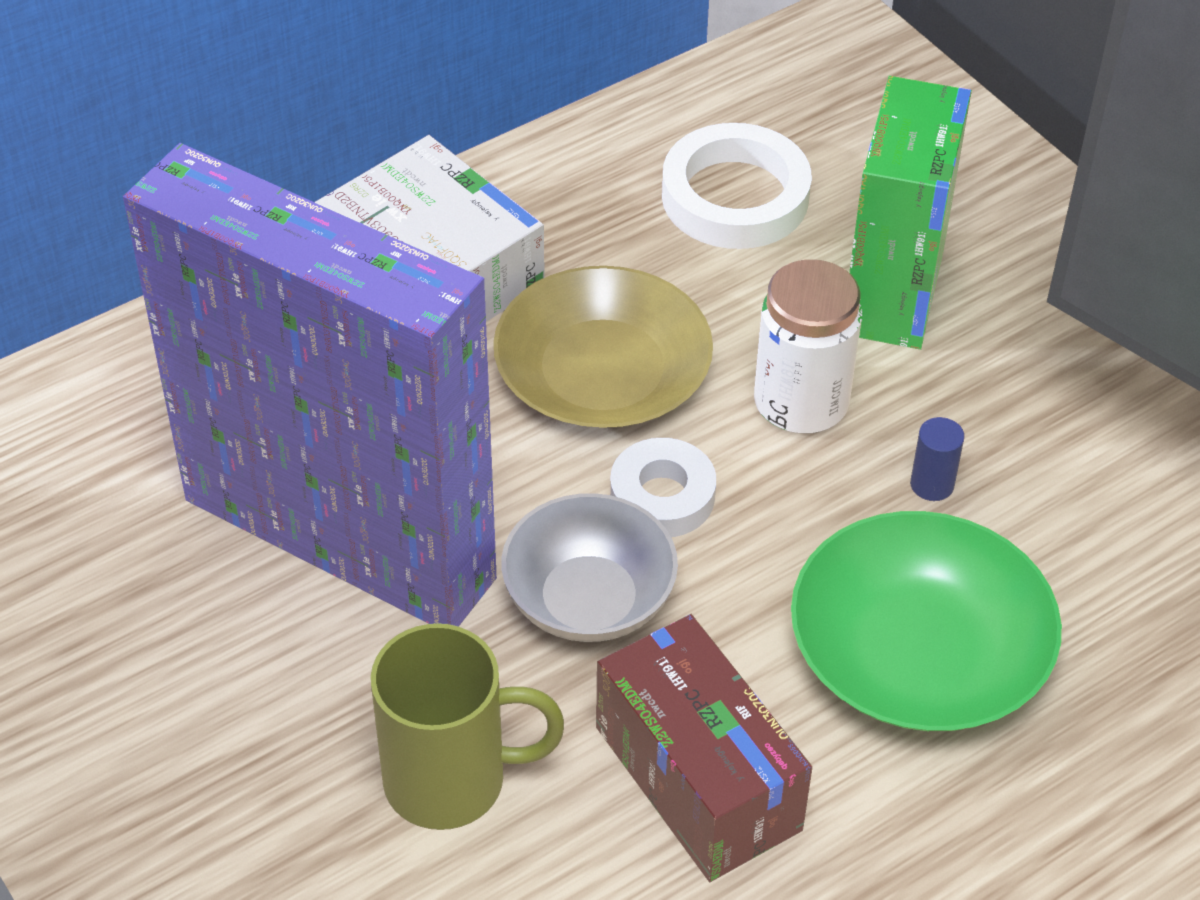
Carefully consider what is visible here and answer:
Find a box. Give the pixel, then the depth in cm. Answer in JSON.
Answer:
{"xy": [702, 747], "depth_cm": 129.9}

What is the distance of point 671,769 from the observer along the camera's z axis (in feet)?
4.26

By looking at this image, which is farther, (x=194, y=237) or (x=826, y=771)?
(x=826, y=771)

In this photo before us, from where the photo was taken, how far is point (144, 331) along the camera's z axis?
63.02 inches

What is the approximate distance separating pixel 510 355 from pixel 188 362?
0.26m

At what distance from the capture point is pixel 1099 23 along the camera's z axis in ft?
5.64

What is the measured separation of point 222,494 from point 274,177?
51.9 centimetres

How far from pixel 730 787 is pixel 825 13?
0.78 metres

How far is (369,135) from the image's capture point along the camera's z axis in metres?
1.95

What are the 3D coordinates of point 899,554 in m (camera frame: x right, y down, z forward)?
(0.192, 0.067, 1.462)

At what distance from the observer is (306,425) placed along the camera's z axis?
1.35 m

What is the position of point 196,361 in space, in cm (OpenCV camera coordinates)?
(-24.3, -5.3, 137.3)

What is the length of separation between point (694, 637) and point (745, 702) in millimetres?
54

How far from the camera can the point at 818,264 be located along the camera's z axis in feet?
4.90

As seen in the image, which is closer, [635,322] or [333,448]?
[333,448]

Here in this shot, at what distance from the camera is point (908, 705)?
4.590ft

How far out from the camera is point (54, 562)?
1470mm

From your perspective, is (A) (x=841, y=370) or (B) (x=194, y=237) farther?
(A) (x=841, y=370)
